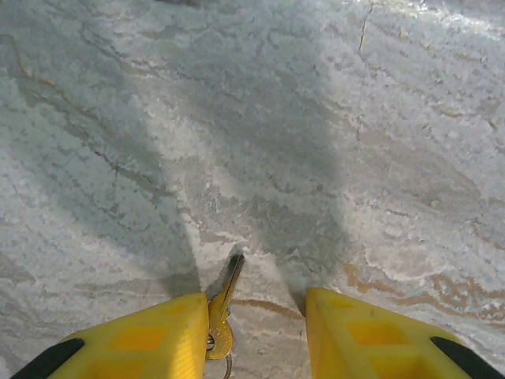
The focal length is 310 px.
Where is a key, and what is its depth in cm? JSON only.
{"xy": [219, 332], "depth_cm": 9.6}
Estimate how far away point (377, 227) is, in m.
0.092
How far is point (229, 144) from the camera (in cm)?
9.4
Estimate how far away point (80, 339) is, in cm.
6.5
